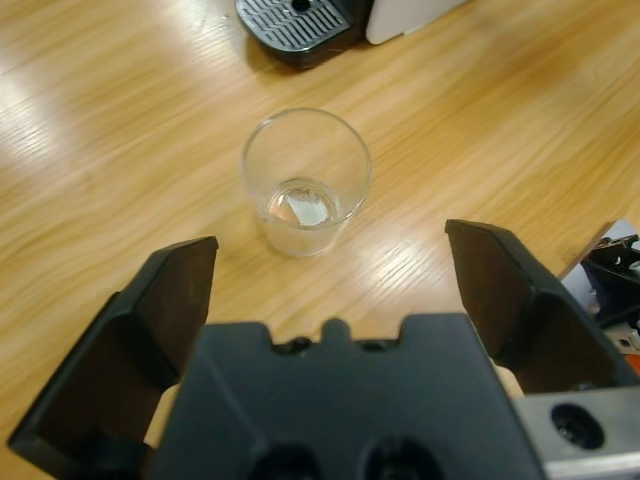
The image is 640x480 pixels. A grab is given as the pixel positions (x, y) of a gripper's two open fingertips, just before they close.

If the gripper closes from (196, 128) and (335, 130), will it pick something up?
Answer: No

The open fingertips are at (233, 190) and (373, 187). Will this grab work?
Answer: Yes

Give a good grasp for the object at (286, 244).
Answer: [[235, 160], [376, 182]]

